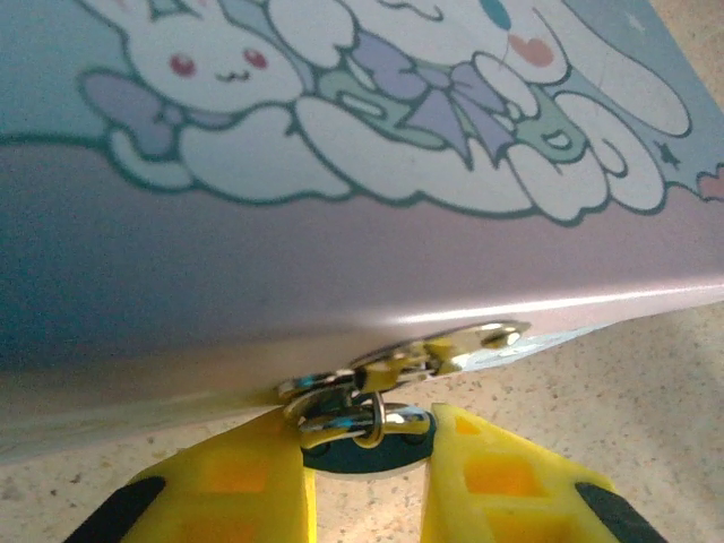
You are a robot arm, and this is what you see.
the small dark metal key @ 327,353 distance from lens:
not in the image
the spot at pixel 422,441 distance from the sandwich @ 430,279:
not found
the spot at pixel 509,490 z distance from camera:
0.07 m
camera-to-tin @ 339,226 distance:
0.04 m
